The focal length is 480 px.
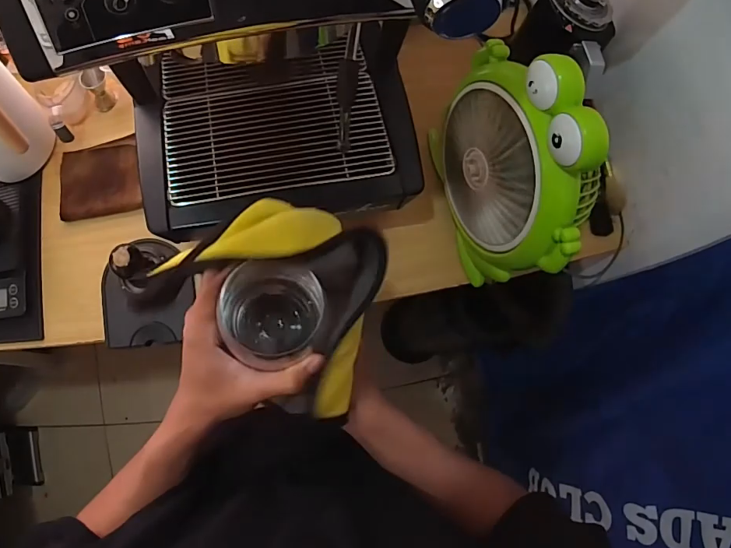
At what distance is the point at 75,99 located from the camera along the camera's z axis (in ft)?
1.839

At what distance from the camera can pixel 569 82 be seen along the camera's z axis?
1.300ft

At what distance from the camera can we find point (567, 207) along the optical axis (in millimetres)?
444

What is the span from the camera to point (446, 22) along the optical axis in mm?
193

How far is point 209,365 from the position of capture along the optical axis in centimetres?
33.9

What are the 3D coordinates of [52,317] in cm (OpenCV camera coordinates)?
(-41.6, 7.0, 54.5)

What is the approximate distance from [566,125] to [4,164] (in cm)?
72.6

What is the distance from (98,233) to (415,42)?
0.575 metres

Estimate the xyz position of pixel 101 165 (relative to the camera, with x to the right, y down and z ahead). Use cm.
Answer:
(-36.7, -15.0, 58.7)

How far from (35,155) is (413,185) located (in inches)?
21.00

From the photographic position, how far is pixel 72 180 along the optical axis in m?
0.577

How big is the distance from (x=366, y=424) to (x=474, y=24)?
0.304m

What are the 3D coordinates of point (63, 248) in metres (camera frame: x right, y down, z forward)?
(-0.414, -0.028, 0.566)

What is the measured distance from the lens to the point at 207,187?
1.591ft

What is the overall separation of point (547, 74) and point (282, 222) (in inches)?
11.70

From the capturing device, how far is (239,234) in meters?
0.272

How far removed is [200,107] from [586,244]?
59.8 cm

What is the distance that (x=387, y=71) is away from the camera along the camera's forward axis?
51.9 centimetres
